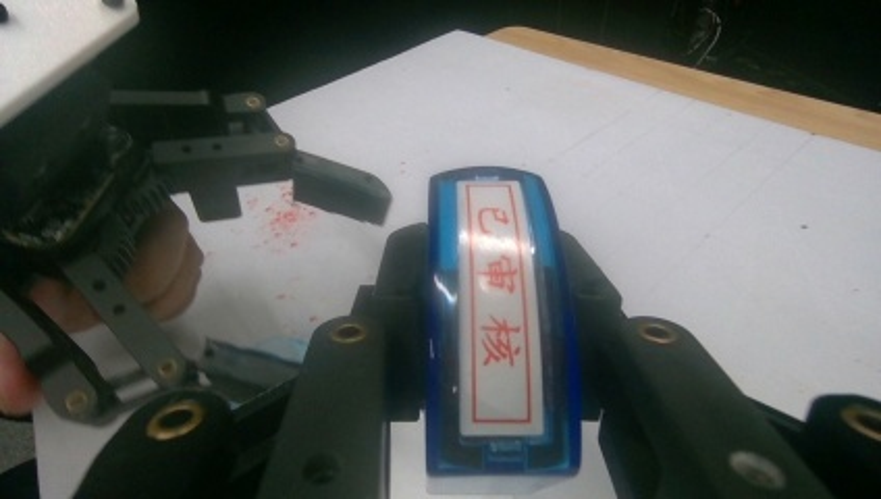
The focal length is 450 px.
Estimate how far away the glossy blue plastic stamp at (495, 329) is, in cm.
7.9
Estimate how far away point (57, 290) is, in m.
0.143
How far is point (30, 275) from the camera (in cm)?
13.5
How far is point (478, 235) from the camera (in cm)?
8.5
